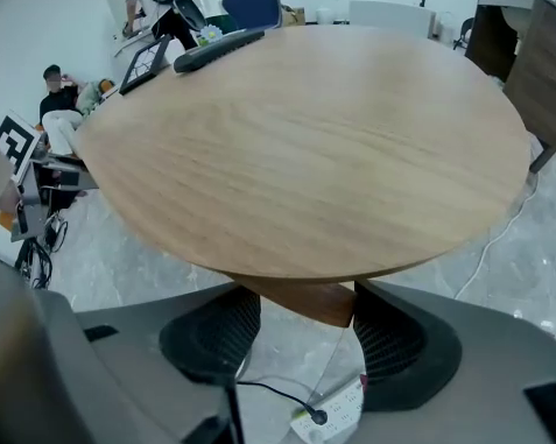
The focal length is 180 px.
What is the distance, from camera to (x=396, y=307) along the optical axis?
0.06 meters

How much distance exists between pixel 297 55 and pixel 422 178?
16.7 cm

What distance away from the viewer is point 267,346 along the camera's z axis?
421mm

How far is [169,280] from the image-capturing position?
1.838 ft

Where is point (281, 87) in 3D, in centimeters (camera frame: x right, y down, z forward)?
(0.0, -8.5, 9.2)

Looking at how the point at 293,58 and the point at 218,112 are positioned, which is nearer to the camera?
the point at 218,112

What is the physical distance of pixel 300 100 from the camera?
74 millimetres

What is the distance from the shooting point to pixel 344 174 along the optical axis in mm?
50

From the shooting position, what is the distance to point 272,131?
69 millimetres

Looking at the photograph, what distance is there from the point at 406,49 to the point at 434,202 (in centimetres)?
20.8

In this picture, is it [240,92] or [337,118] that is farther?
[240,92]

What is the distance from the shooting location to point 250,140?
0.224ft

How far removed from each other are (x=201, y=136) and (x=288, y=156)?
0.153 ft

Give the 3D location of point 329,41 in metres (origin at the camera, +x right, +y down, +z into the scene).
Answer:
(0.055, -0.214, 0.137)

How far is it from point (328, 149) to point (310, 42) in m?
0.20

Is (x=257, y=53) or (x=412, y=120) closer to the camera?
(x=412, y=120)

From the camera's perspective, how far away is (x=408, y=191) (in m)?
0.04
